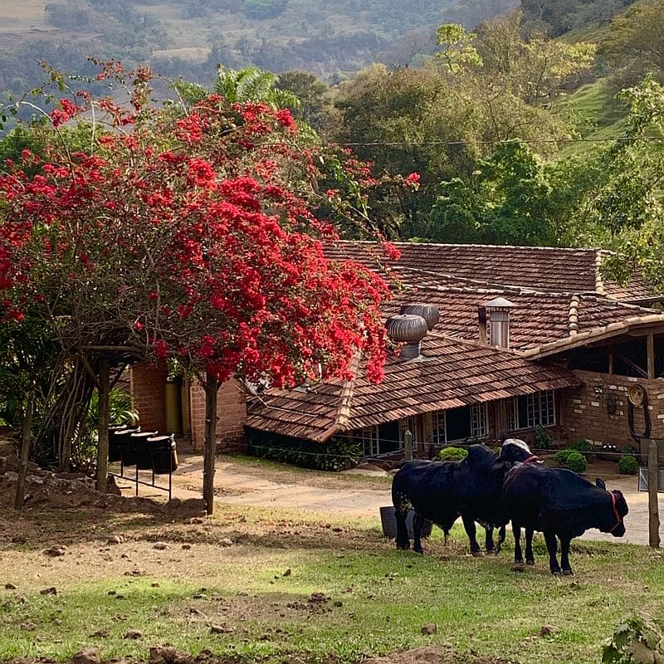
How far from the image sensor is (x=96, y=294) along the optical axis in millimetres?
15672

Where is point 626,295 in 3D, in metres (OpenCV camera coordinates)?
(8.57, -1.05, 33.97)

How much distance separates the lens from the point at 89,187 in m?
15.2

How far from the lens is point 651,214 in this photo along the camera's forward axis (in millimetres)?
21266

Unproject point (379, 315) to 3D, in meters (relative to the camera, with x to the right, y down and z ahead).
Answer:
(0.70, -0.24, 17.02)

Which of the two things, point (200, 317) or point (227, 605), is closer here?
point (227, 605)

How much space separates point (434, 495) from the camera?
14336 millimetres

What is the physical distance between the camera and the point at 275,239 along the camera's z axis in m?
15.1

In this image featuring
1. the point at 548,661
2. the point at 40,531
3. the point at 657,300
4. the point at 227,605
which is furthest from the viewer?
the point at 657,300

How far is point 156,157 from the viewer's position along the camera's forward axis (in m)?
16.0

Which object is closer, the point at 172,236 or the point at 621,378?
the point at 172,236

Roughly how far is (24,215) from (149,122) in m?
2.89

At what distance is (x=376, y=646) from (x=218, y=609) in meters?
1.96

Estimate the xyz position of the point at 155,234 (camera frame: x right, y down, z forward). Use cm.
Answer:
(-231, -128, 1527)

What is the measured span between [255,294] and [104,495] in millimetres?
4765

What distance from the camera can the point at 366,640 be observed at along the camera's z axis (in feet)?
30.2

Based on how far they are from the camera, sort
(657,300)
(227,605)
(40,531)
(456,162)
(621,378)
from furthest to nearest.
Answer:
1. (456,162)
2. (657,300)
3. (621,378)
4. (40,531)
5. (227,605)

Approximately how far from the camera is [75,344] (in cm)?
1647

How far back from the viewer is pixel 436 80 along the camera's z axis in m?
62.8

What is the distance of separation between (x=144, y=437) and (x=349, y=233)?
33788 mm

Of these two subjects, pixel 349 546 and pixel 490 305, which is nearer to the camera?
pixel 349 546

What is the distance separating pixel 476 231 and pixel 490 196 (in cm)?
219

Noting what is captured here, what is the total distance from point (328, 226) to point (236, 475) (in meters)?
8.55
